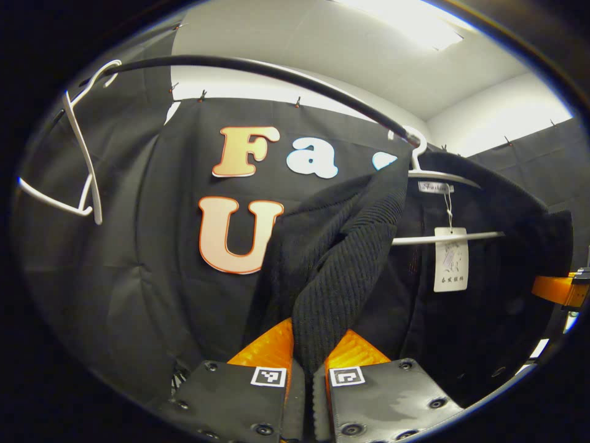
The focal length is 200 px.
Prompt: If I drew a straight line from the spot at pixel 244,80 to the spot at pixel 412,117, how long would it be (cm)?
Response: 217.8 cm

Prompt: Next: the spot at pixel 405,87 or the spot at pixel 350,362, which is closer to the camera?
Response: the spot at pixel 350,362

Prompt: Between the spot at pixel 204,134 and the spot at pixel 244,80, which is at greater depth?
Response: the spot at pixel 244,80

